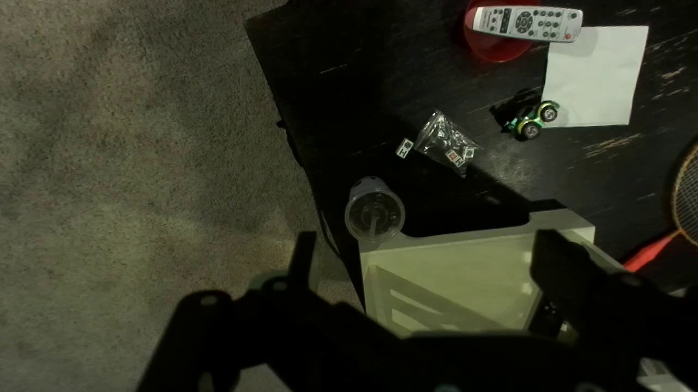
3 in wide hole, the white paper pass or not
Nope
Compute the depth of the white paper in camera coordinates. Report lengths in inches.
27.5
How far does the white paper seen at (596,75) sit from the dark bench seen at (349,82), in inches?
17.0
